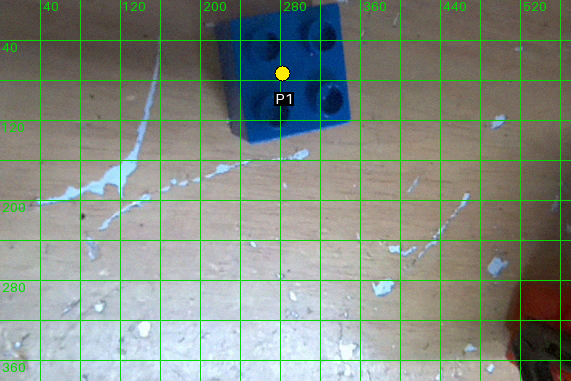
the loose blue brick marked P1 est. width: 3.5 centimetres.
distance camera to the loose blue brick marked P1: 15.3 centimetres.
